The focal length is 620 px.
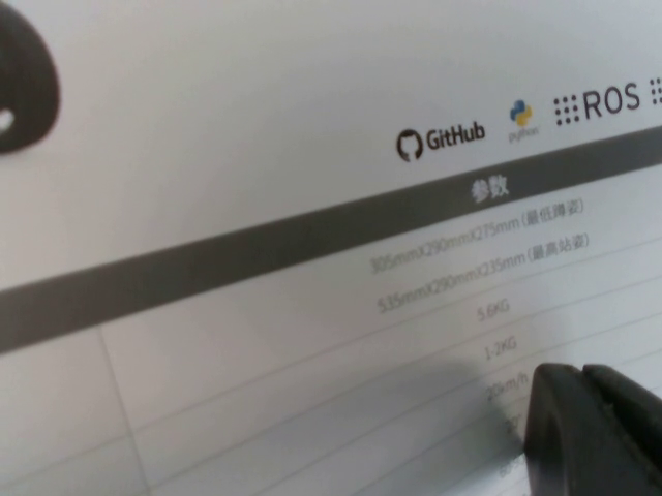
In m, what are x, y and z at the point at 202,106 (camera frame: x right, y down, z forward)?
(-0.022, -0.026, 0.111)

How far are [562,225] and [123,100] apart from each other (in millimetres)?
97

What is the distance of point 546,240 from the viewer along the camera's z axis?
5.49 inches

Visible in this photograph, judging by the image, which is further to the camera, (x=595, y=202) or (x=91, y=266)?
(x=595, y=202)

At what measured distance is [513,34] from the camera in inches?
5.47

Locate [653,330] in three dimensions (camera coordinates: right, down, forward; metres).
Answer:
(0.073, 0.017, 0.142)

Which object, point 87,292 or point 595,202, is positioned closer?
point 87,292

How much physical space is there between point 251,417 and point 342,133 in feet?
0.19

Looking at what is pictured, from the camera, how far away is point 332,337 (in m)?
0.12

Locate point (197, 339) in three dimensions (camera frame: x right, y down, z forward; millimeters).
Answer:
(-23, 15, 110)

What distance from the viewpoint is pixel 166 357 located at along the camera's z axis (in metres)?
0.11

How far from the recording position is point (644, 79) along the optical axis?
150 mm

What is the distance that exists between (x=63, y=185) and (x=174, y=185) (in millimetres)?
18

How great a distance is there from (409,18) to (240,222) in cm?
5.6

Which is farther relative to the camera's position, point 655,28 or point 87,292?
point 655,28

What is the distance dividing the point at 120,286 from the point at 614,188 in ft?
0.38

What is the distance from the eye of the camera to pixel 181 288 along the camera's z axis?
10.9 centimetres

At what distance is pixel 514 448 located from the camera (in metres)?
0.12

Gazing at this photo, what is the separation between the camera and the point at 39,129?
0.329 ft

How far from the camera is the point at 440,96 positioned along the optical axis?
0.13 metres
